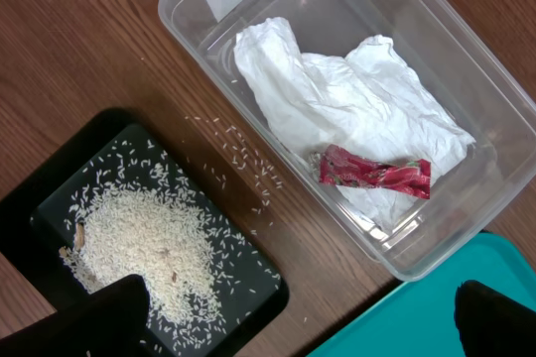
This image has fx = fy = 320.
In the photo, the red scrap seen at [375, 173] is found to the right of the gripper.
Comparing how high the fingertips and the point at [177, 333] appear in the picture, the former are higher.
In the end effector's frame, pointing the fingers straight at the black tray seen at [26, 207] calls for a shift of 30.2 cm left and 10.8 cm down.
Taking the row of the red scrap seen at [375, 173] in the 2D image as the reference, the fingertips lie below it.
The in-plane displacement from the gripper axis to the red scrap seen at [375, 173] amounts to 7.6 cm right and 7.1 cm down.
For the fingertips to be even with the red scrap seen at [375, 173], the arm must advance 23.7 cm.
